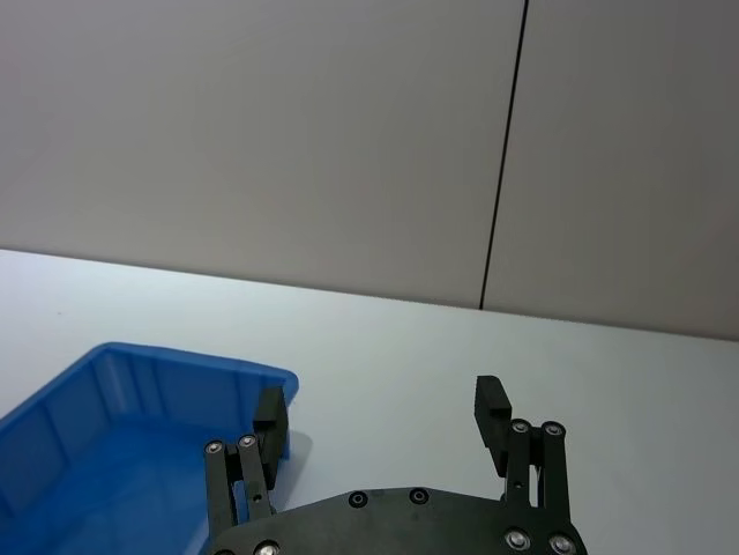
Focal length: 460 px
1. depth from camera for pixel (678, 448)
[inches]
The depth is 15.1in.
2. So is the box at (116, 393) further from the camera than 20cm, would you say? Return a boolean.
true
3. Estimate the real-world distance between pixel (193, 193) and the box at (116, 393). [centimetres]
I get 29.8cm.
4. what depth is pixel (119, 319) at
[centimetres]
About 53.8cm from the camera.
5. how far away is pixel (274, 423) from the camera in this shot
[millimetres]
Approximately 150mm.
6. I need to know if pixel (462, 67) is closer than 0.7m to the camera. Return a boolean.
true
